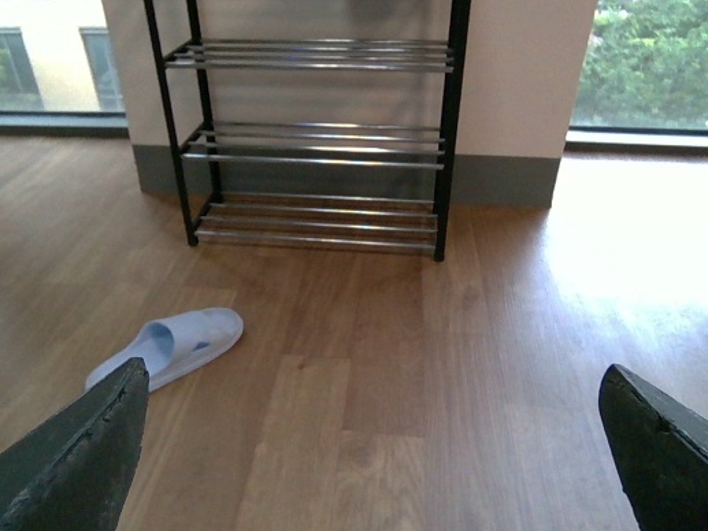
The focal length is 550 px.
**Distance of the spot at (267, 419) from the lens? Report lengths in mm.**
~734 millimetres

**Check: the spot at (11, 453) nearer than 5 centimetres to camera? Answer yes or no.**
no

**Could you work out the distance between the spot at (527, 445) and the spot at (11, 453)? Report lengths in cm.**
~72.2 centimetres

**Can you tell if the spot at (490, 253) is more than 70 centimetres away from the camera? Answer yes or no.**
yes

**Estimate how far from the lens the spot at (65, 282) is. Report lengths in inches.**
~38.1 inches

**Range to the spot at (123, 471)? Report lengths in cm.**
~8.8 centimetres

